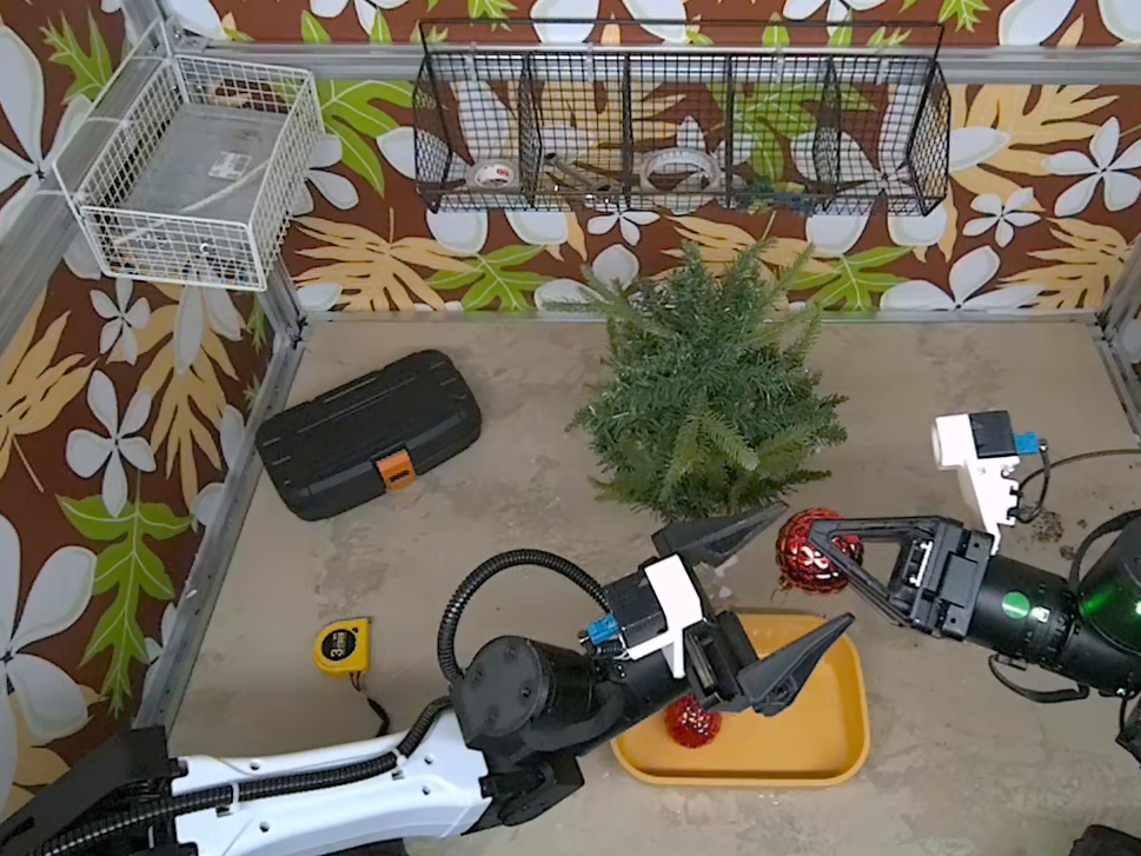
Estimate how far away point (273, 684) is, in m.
0.899
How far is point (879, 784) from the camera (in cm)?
83.8
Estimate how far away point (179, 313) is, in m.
0.996
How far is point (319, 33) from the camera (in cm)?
94.4
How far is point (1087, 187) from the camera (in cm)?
110.2
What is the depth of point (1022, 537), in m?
1.012
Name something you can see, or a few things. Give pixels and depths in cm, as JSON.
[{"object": "black plastic tool case", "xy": [345, 444], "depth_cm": 102.4}, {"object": "black wire basket", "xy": [529, 113], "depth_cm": 98.1}, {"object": "white wire basket", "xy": [186, 172], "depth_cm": 87.2}, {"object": "white tape roll", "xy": [681, 164], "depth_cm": 100.5}]
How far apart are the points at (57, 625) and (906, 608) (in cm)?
75.7
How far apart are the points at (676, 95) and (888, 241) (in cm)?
37.8
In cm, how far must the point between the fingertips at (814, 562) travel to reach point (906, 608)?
6.6
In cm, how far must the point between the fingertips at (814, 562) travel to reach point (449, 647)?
22.7
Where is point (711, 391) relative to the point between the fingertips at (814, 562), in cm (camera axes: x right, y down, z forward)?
-4.9, -11.0, 24.4
